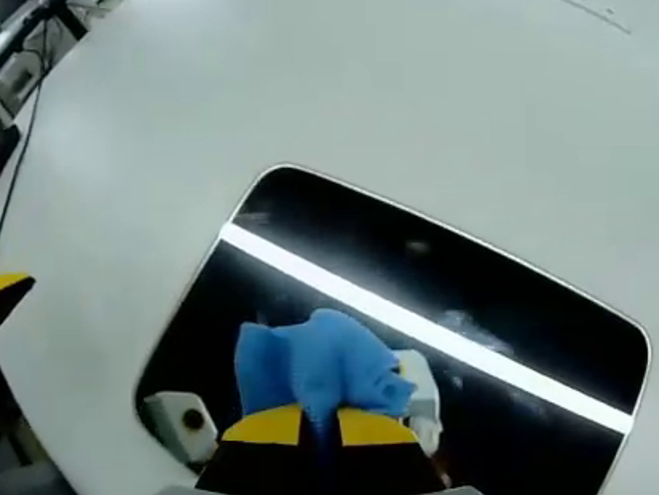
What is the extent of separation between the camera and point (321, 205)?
0.167 m

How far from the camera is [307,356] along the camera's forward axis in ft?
0.358

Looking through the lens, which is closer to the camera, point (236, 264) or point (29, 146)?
point (236, 264)

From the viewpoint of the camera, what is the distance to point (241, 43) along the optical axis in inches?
9.63

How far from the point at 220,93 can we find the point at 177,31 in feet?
0.522

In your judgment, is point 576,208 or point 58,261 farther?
point 58,261

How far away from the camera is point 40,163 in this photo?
0.826 ft

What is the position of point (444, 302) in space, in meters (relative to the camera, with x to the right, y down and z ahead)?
(0.050, 0.024, 0.140)

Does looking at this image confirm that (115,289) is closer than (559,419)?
No

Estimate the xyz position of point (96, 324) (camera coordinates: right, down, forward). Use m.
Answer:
(-0.145, 0.048, 0.170)

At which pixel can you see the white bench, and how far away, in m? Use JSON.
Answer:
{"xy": [445, 75], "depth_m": 0.194}

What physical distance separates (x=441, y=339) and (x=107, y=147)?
28.0 cm

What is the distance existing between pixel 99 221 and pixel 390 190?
0.197 m

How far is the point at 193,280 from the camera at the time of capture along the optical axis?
0.166m

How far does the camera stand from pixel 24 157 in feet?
0.887

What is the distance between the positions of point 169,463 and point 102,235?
0.509ft

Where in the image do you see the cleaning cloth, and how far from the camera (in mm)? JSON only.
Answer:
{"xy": [315, 363], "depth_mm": 108}

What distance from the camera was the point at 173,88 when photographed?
0.782 feet

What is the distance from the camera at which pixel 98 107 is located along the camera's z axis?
0.849 ft

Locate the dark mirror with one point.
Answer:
[522, 320]
